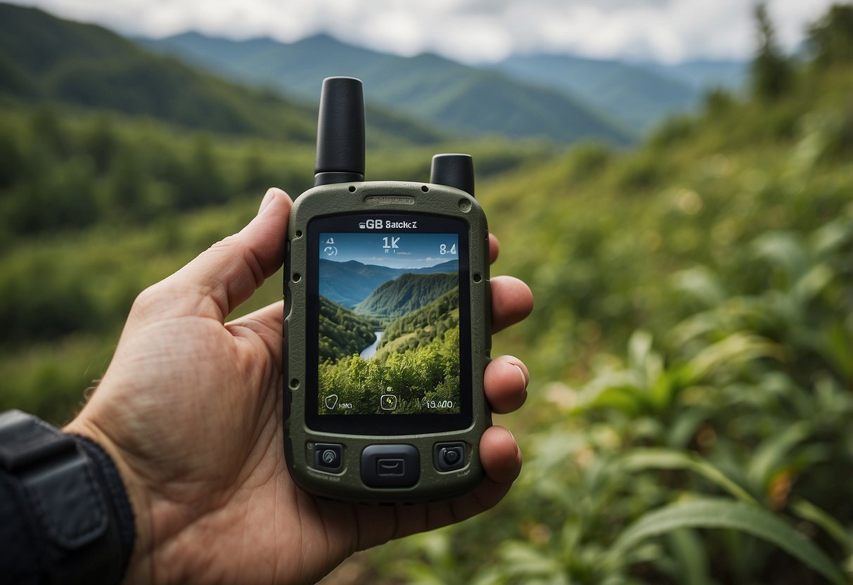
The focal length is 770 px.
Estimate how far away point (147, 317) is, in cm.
28.6
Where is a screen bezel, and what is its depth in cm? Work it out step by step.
Pixel: (313, 327)
Endpoints: (385, 212), (388, 434)
Size in pixels = √((388 − 385)² + (434 − 212)²) = 222 px
Actual size ≈ 8.5 cm
Distance = focal length × actual size ÷ size in pixels = 770 × 8.5 ÷ 222 = 29.5 cm
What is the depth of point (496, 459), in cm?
28.0
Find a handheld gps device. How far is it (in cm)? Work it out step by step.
Pixel: (383, 323)
Endpoints: (359, 81), (393, 500)
Size in pixels = √((393 − 359)² + (500 − 81)²) = 420 px
Actual size ≈ 16.2 cm
Distance = focal length × actual size ÷ size in pixels = 770 × 16.2 ÷ 420 = 29.7 cm
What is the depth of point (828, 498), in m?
0.394
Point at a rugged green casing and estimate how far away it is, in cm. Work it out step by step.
Pixel: (299, 342)
Endpoints: (376, 500), (387, 181)
Size in pixels = √((387 − 376)² + (500 − 181)²) = 319 px
Actual size ≈ 12.3 cm
Distance = focal length × actual size ÷ size in pixels = 770 × 12.3 ÷ 319 = 29.7 cm
